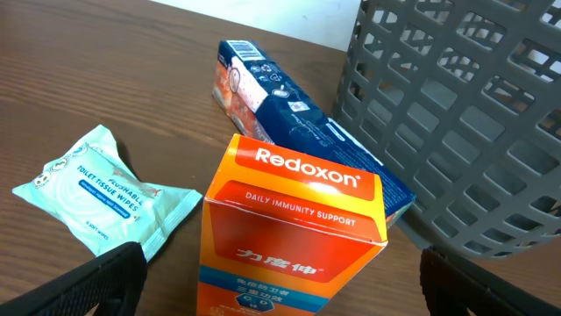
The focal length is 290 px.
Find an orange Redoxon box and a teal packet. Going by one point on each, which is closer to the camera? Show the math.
Orange Redoxon box: at (293, 236), depth ~ 10.7 cm
Teal packet: at (116, 210), depth ~ 19.8 cm
Comparison: 10.7 < 19.8
Answer: orange Redoxon box
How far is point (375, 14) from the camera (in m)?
0.243
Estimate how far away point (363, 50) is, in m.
0.258
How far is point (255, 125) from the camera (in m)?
0.293
